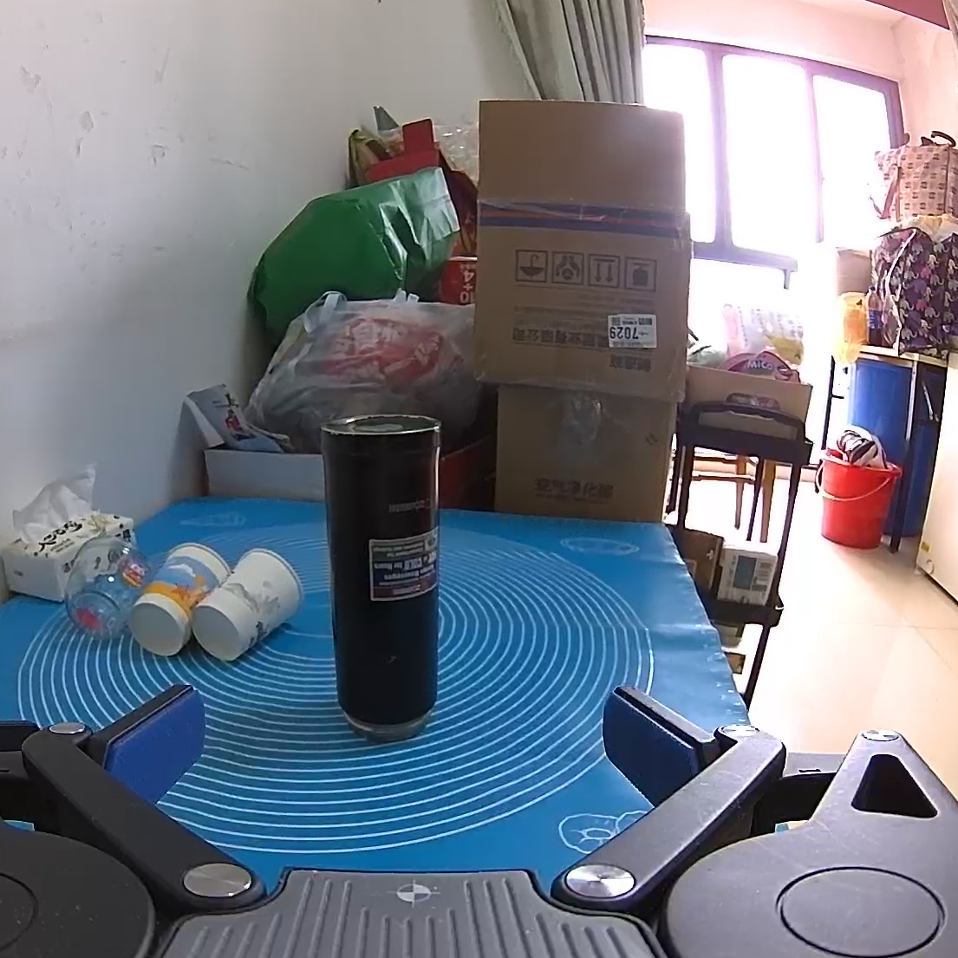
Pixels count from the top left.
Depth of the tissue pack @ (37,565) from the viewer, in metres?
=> The tissue pack @ (37,565) sits about 0.576 m away.
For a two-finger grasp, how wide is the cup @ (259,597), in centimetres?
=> Approximately 5.5 cm.
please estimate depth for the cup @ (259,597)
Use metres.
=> The depth is 0.502 m.
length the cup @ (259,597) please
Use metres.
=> Looks like 0.099 m.
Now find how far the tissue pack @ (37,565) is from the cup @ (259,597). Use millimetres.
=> It comes to 269 mm.
